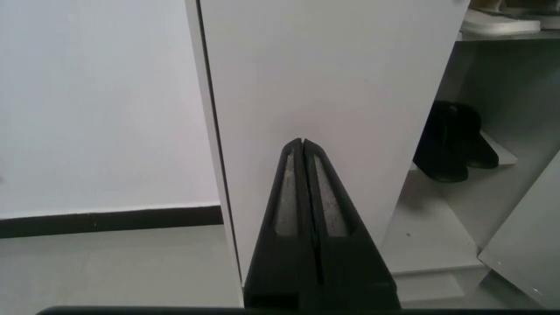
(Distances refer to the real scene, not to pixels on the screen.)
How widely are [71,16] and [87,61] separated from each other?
0.243ft

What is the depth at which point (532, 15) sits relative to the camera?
334 mm

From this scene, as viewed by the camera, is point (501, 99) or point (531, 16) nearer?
point (531, 16)

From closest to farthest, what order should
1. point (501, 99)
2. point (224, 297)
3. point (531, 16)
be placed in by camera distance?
point (531, 16) < point (501, 99) < point (224, 297)

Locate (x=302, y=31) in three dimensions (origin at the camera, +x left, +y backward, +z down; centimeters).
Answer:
(-2.1, -25.2, -11.5)

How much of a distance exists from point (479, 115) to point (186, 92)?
546 millimetres

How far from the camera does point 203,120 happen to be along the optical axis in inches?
23.79

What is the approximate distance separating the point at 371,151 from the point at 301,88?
0.125 m

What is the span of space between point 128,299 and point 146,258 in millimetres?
104

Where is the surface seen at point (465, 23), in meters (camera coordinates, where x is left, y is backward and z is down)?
(-0.213, -0.323, -0.157)

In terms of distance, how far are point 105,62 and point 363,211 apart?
514mm

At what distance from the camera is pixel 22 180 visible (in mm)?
658

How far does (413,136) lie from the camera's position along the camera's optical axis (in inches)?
13.44

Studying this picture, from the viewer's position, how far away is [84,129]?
1.946 ft

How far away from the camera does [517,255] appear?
490 mm

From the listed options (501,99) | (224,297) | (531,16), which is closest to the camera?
(531,16)

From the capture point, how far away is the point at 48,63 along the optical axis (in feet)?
1.682

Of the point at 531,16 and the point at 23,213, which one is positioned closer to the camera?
the point at 531,16

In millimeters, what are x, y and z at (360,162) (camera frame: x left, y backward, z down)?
(-101, -355, 1)

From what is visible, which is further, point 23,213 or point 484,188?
point 23,213

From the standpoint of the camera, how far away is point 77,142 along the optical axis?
24.02 inches

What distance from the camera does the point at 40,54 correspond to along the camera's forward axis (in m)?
0.504

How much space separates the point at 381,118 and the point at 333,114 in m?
0.057
